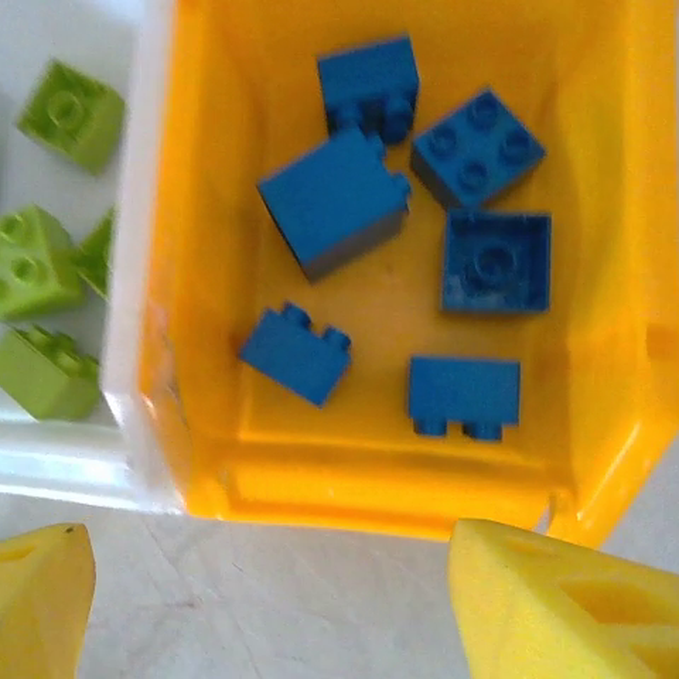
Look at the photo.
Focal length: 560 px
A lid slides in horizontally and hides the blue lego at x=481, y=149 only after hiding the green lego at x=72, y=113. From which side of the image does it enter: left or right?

left

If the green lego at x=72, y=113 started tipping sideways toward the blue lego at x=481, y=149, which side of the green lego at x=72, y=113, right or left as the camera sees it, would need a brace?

right

